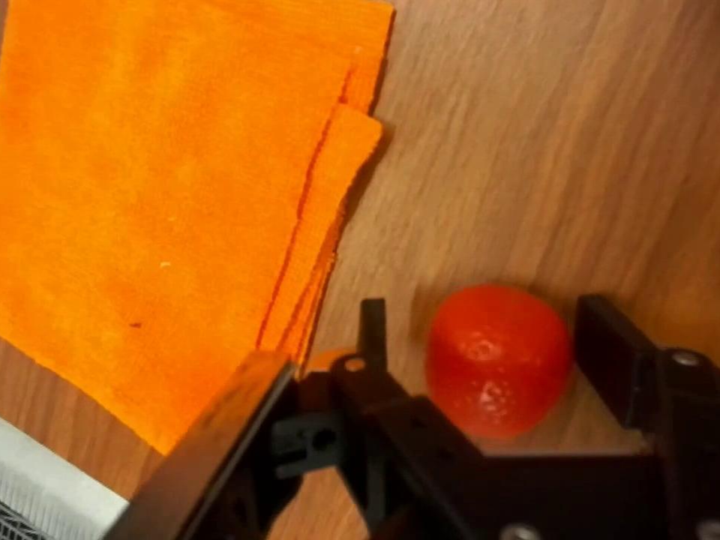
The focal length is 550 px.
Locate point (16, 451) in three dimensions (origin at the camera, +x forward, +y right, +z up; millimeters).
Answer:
(1371, -819, -436)

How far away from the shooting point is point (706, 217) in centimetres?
14.9

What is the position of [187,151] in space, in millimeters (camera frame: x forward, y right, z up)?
(197, -60, 41)

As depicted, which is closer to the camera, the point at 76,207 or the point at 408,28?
the point at 408,28

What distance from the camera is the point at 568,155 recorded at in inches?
6.38

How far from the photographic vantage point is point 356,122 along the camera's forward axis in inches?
6.88

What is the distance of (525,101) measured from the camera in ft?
0.542

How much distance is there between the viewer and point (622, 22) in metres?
0.154

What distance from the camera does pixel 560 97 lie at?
161 mm

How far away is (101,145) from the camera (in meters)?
0.210

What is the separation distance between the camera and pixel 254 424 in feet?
0.336

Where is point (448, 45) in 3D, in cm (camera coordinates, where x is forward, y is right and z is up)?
(17.1, 2.8, 7.0)

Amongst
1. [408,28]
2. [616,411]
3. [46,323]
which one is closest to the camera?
[616,411]

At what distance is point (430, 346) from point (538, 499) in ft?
0.277

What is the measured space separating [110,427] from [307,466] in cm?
15.3

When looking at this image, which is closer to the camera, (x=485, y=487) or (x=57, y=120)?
(x=485, y=487)

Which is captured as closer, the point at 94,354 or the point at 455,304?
the point at 455,304

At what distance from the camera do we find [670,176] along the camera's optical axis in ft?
0.501

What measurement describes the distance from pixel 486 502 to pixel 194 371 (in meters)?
0.148

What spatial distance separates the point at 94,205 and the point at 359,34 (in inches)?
4.63

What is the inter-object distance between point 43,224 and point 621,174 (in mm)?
210

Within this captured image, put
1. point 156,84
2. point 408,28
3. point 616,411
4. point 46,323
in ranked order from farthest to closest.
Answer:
1. point 46,323
2. point 156,84
3. point 408,28
4. point 616,411

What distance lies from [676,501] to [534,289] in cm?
9.8
